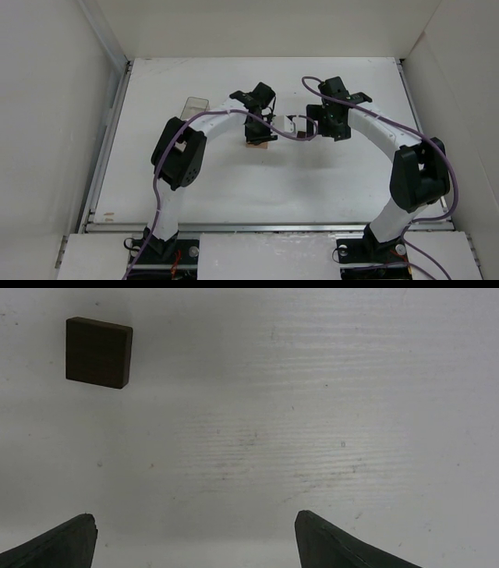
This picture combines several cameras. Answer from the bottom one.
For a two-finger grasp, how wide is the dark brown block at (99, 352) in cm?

3.1cm

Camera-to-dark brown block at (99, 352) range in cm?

17.9cm

